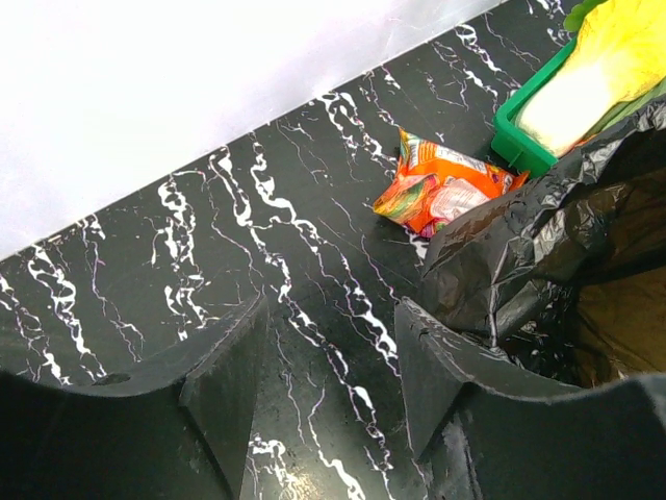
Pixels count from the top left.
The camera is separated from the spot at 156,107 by 39.9 centimetres.
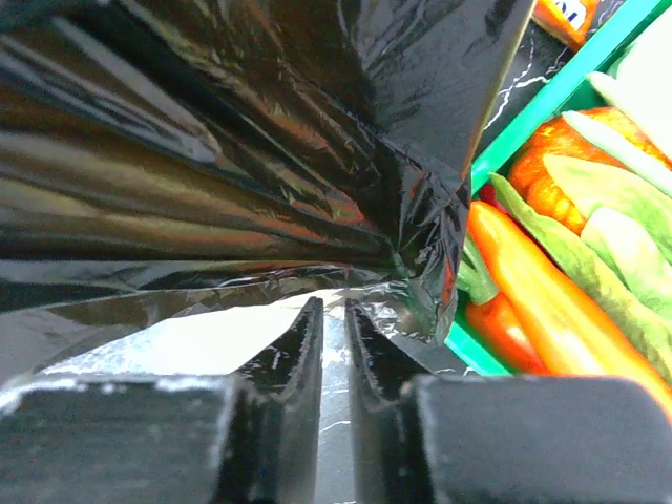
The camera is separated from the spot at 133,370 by 28.4 centimetres.
